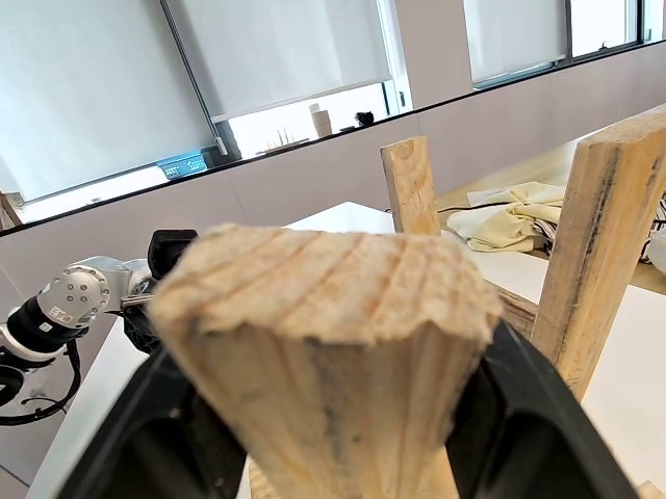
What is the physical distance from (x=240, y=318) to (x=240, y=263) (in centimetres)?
1.3

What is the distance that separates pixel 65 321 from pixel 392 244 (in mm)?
387

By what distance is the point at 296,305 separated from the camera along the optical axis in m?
0.056

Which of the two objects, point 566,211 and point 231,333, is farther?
point 566,211

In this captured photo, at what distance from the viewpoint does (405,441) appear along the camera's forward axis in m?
0.065

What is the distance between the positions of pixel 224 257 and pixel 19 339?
402 millimetres

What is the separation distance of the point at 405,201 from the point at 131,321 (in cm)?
25.8

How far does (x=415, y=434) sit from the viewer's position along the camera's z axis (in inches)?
2.52

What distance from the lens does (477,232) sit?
531mm

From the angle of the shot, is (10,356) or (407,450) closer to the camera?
(407,450)

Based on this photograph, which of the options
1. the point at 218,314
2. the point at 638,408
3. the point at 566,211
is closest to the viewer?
the point at 218,314

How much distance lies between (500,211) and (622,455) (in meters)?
0.374

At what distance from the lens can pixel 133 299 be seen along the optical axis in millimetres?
287

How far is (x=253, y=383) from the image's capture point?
0.058 metres

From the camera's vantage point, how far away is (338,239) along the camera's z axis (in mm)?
70

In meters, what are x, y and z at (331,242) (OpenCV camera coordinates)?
(-0.002, -0.004, 0.069)

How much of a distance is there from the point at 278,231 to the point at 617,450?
11.88 inches

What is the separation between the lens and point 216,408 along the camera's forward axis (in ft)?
0.202

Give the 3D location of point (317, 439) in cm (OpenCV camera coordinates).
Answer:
(-0.5, 3.6, 6.3)

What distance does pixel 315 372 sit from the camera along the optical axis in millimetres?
56

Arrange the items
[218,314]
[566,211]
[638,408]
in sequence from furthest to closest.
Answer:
[638,408] > [566,211] > [218,314]

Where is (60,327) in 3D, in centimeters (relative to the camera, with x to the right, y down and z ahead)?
(-28.4, 7.0, 32.1)
